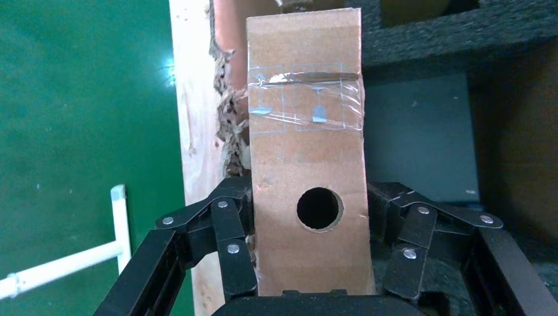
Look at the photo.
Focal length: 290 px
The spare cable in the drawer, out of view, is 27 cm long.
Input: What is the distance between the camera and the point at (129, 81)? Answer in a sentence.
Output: From the lens, the point at (129, 81) is about 0.381 m away.
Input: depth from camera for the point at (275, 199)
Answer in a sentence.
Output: Seen from the camera, the point at (275, 199) lies at a depth of 0.133 m.
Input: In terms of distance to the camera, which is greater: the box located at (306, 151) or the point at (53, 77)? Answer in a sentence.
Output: For the box located at (306, 151) versus the point at (53, 77), the deeper object is the point at (53, 77).
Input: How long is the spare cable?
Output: The spare cable is 27 cm long.
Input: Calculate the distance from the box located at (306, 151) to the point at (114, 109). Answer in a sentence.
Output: Taking depth into account, the box located at (306, 151) and the point at (114, 109) are 0.356 m apart.
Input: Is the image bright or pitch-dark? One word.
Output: Bright
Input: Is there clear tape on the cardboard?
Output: Yes, near its top.
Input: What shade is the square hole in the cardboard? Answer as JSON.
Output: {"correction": "the hole is round, not square", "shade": "black"}
